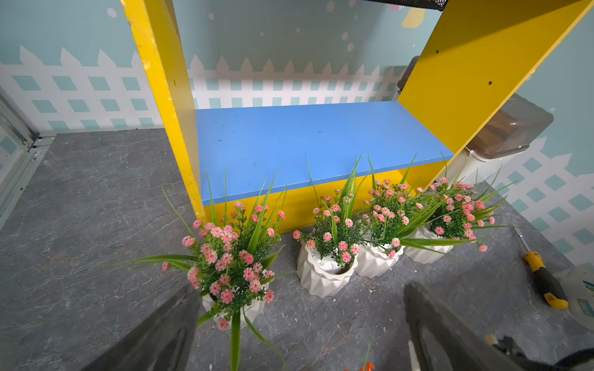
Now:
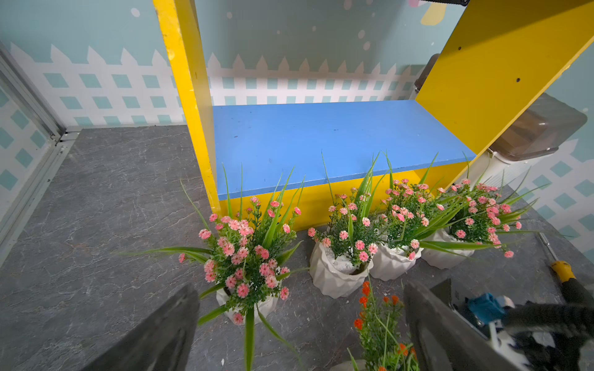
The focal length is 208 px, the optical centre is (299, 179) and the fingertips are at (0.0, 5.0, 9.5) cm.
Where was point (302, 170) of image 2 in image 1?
[285, 173]
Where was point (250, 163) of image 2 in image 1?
[234, 167]
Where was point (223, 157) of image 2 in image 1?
[206, 163]
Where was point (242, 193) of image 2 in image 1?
[226, 198]
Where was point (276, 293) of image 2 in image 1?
[261, 297]
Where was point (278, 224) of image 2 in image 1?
[263, 228]
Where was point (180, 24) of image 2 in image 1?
[155, 35]
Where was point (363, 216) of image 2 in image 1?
[346, 217]
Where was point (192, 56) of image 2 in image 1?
[170, 64]
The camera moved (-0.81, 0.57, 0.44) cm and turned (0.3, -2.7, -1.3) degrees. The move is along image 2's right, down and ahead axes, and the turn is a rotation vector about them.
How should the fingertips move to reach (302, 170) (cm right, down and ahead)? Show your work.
Match in image 1: (285, 173)
Lens distortion: small
Corrected for the turn = (285, 173) rotated by (-0.3, 2.7, 1.3) degrees = (295, 174)
Disparity in x = 295 - 302 = -7 px, too small to triangulate
Estimated depth ≈ 31.8 cm
Right of the camera = (x - centre x) · depth / focal length = (302 - 299) · 31.8 / 208 = 0.5 cm
Down from the camera = (y - centre y) · depth / focal length = (170 - 179) · 31.8 / 208 = -1.4 cm
From the fingertips = (right, down, depth) - fingertips = (0.5, -1.4, 31.8) - (0.0, 5.0, 9.5) = (0.5, -6.4, 22.3) cm
Between the fingers? no
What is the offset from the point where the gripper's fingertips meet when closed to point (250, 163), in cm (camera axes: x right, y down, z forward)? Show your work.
Match in image 1: (234, 167)
Lens distortion: small
Corrected for the turn = (234, 167) rotated by (-0.3, 2.7, 1.3) degrees = (245, 167)
Disparity in x = 245 - 250 = -5 px, too small to triangulate
Estimated depth ≈ 31.1 cm
Right of the camera = (x - centre x) · depth / focal length = (250 - 299) · 31.1 / 208 = -7.3 cm
Down from the camera = (y - centre y) · depth / focal length = (163 - 179) · 31.1 / 208 = -2.4 cm
From the fingertips = (right, down, depth) - fingertips = (-7.3, -2.4, 31.1) - (0.0, 5.0, 9.5) = (-7.3, -7.4, 21.6) cm
Between the fingers? no
